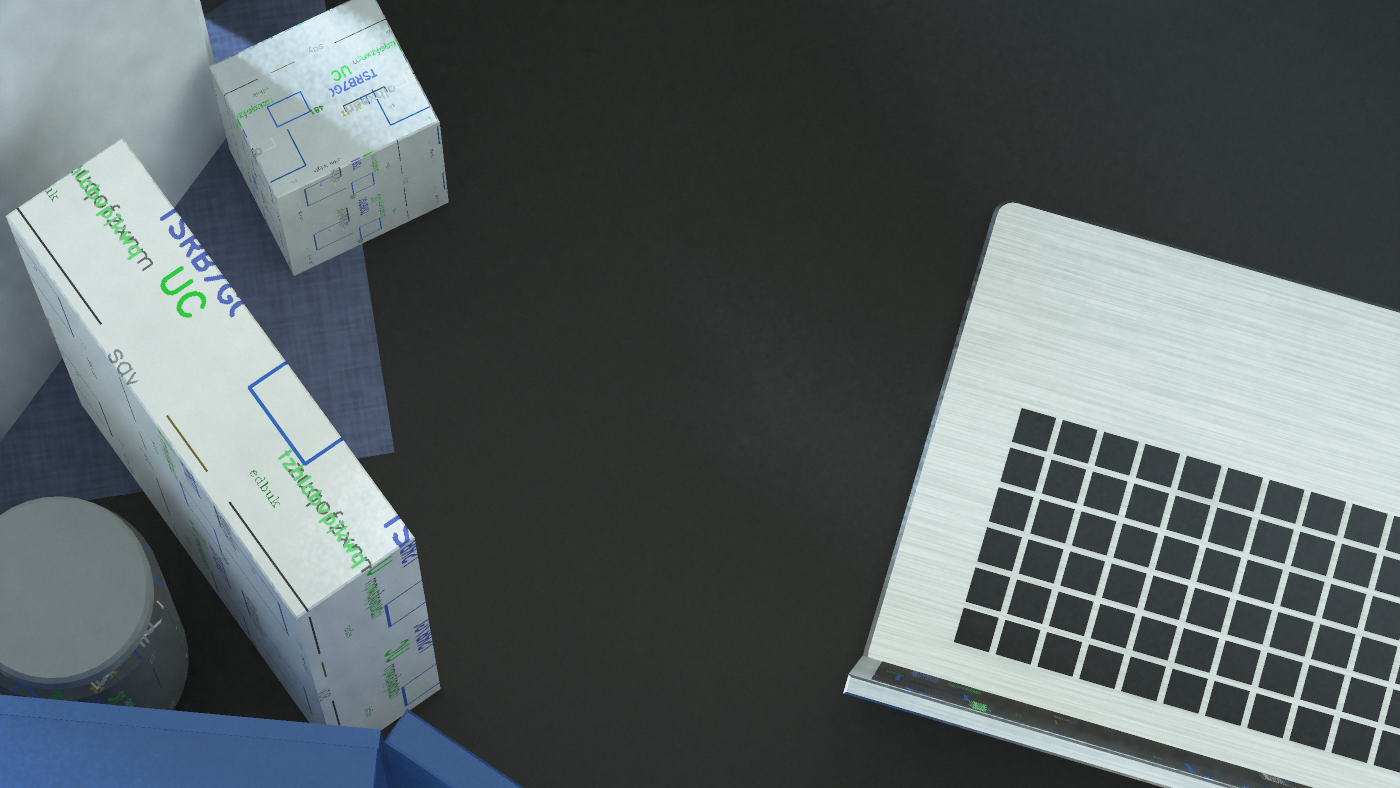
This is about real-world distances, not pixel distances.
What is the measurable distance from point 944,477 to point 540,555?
0.597ft

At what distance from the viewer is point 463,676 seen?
82.64 inches

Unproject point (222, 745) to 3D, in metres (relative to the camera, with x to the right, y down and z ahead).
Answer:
(-0.164, 0.121, 1.644)

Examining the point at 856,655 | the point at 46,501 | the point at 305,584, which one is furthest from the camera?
the point at 856,655

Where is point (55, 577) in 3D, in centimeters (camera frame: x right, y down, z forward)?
(-26.4, 7.5, 196.3)

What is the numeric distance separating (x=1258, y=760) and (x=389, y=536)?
1.482 feet

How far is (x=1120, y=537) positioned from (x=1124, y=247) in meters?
0.134

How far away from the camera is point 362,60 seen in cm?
205.7

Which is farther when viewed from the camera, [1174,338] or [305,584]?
[1174,338]

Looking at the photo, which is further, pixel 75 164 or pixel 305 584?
pixel 75 164

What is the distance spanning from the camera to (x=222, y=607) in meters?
2.106

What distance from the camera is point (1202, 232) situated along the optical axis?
85.05 inches

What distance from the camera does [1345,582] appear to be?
2105 millimetres

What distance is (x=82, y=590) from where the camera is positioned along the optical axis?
1.961 meters

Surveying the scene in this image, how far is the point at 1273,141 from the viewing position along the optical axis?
217.3 cm

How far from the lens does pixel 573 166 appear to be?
216.4cm

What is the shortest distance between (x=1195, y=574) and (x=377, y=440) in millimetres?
367
